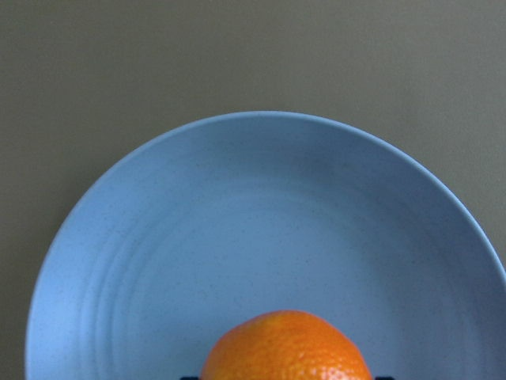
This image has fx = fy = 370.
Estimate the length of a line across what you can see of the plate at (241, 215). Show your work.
Physical size ≈ 20.1 cm
Edge pixels: (51, 245), (490, 245)
Size in the image = 490 − 51 = 439 px
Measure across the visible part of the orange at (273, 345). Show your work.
Physical size ≈ 5.3 cm
Edge pixels: (215, 345), (354, 345)
Size in the image = 354 − 215 = 139 px
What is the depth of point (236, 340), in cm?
13.4
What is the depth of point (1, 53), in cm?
22.5
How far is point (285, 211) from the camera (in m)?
0.194
